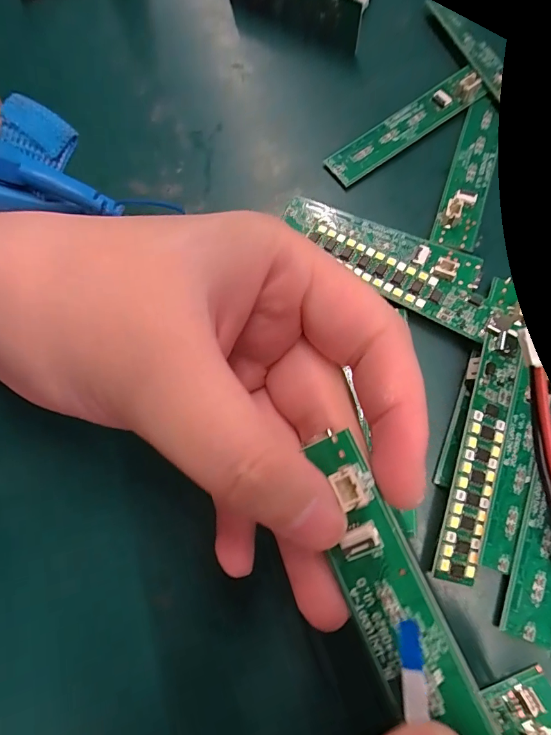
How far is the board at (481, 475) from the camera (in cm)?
13.9
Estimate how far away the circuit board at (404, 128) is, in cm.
18.6
